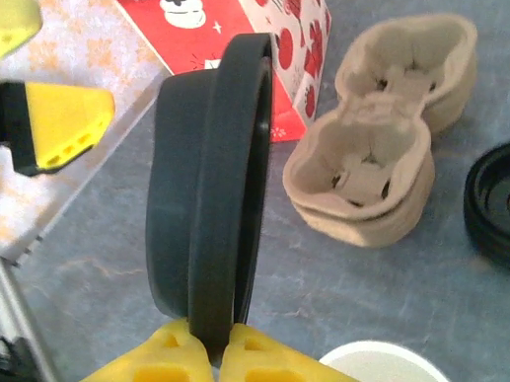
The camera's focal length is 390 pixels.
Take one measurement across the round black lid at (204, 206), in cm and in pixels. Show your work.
Physical span: about 5.6 cm
Endpoints: (193, 334), (218, 66)
Span in the image = sqrt((218 - 193)^2 + (334 - 66)^2) = 269 px
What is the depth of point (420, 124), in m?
0.293
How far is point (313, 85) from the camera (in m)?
0.452
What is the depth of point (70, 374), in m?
0.462
